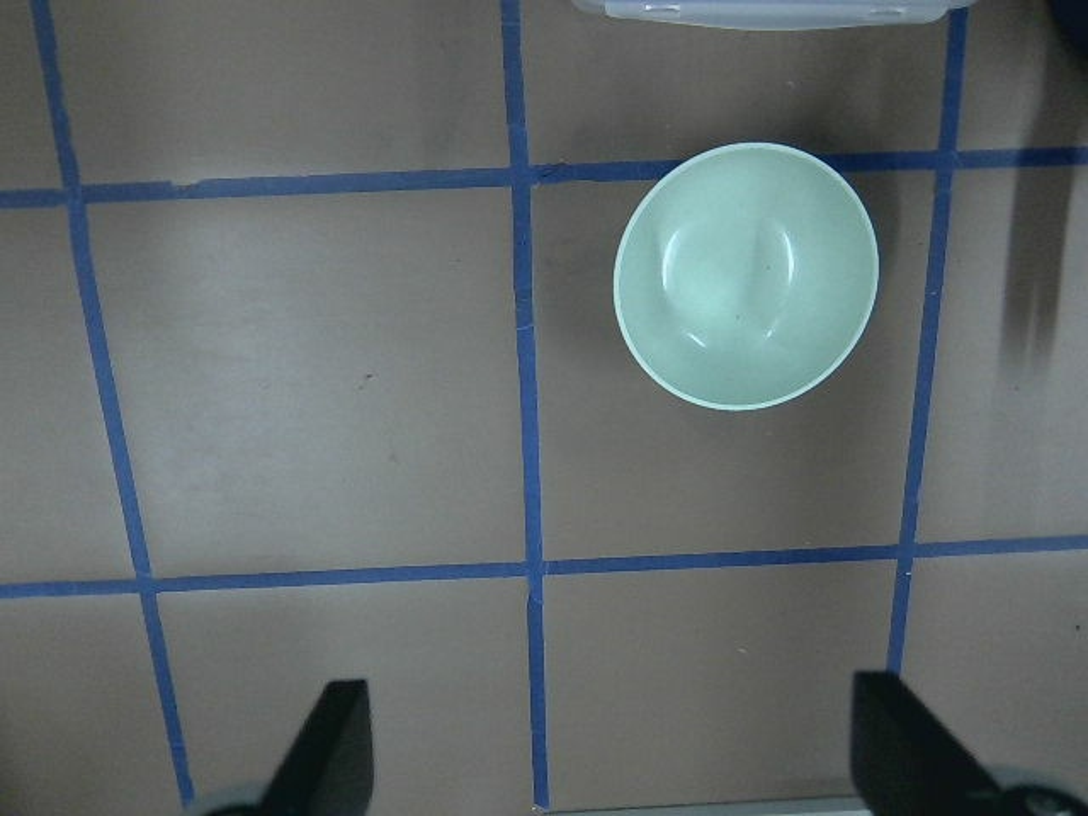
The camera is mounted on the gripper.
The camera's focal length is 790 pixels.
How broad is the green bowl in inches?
5.3 in
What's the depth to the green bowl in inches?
17.8 in
